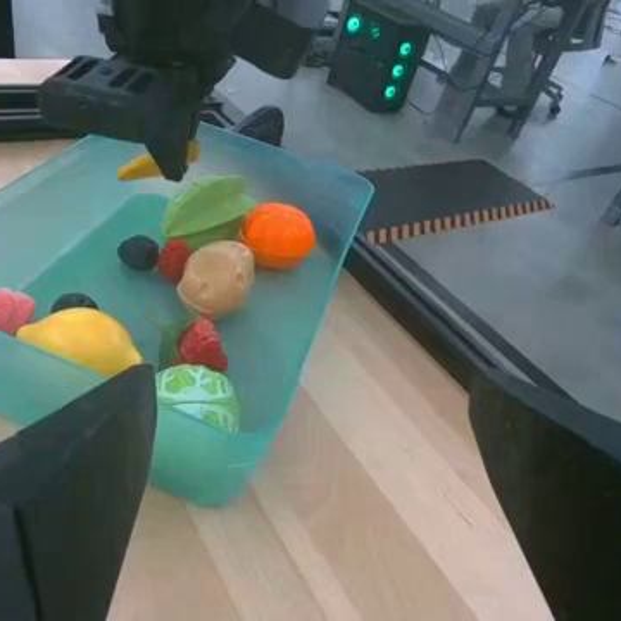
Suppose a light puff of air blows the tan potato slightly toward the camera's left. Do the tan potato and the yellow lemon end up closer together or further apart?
Closer together.
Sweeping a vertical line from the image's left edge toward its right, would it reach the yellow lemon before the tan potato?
Yes.
